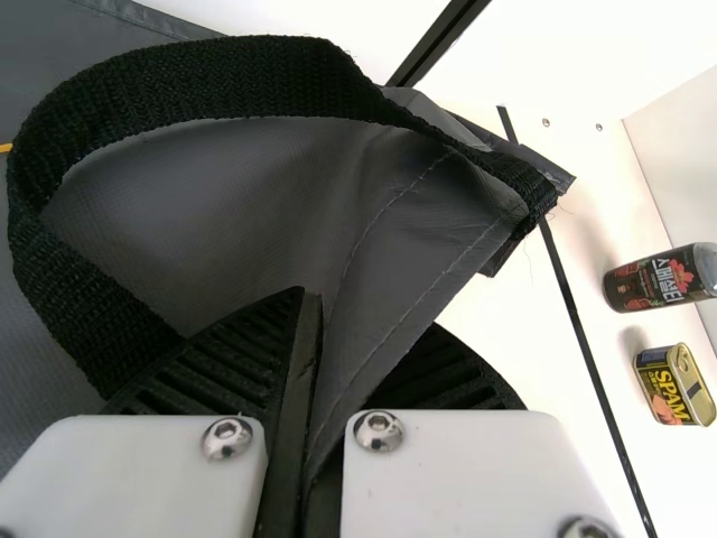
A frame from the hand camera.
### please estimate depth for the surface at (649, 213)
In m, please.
0.701 m from the camera.

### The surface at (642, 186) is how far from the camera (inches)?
That's 28.1 in.

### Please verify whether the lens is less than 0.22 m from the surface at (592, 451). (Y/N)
N

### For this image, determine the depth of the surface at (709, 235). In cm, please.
It's roughly 66.2 cm from the lens.

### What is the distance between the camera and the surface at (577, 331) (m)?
Roughly 0.535 m.

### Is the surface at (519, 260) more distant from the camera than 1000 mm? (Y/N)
N

